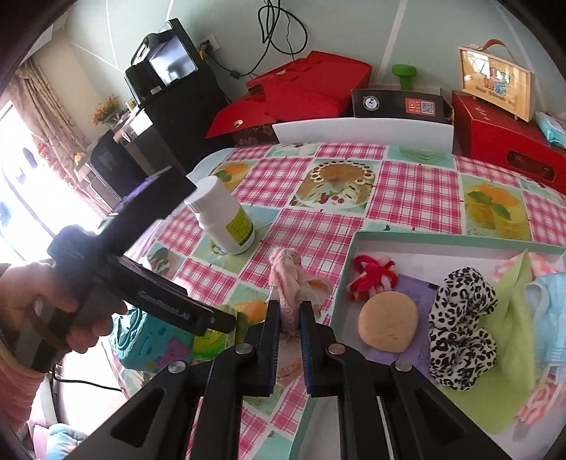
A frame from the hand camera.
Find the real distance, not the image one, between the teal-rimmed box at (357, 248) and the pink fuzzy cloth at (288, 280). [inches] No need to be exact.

5 inches.

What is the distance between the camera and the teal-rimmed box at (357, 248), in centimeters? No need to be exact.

21 centimeters.

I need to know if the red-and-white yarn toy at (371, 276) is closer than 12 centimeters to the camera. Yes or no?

No.

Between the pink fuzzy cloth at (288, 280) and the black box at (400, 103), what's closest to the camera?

The pink fuzzy cloth.

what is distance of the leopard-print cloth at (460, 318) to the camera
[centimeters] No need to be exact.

11 centimeters.

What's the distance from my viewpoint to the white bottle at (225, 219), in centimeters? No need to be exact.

25 centimeters.

